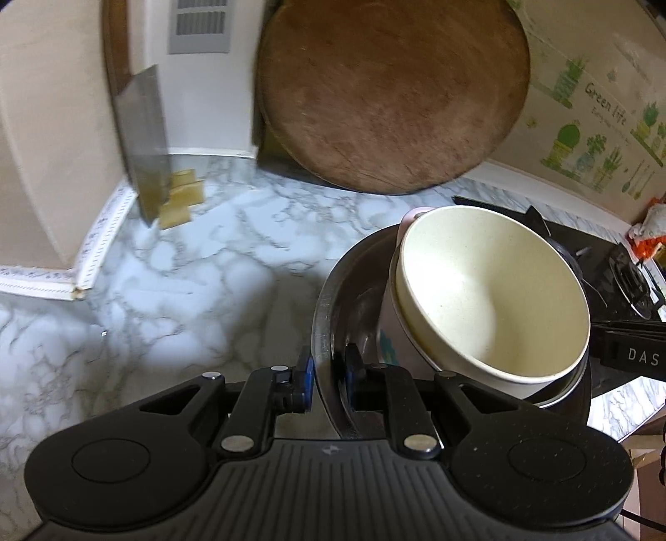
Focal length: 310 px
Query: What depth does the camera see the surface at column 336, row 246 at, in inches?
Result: 15.7
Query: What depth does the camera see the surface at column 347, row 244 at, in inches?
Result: 15.9
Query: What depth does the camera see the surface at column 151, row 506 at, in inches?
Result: 1.5
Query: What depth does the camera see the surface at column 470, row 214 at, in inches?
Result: 6.4
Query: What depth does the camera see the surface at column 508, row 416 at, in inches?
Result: 2.5
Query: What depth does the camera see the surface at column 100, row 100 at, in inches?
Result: 8.1
